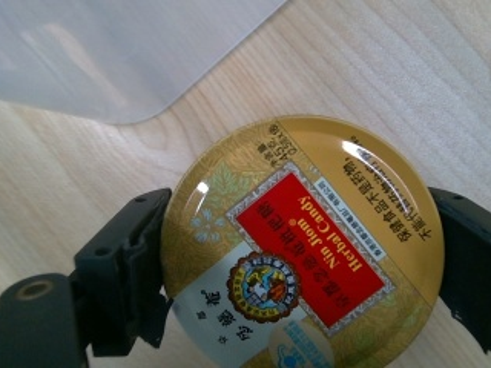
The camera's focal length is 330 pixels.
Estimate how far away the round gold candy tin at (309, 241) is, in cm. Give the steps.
Actual size: about 6.1 cm
Edges: (163, 241), (442, 241)
Size in the image = 442 - 163 = 279 px
Depth = focal length * actual size / size in the image = 330 * 6.1 / 279 = 7.2 cm
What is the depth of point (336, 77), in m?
0.113
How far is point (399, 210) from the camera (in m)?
0.070
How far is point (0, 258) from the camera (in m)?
0.122
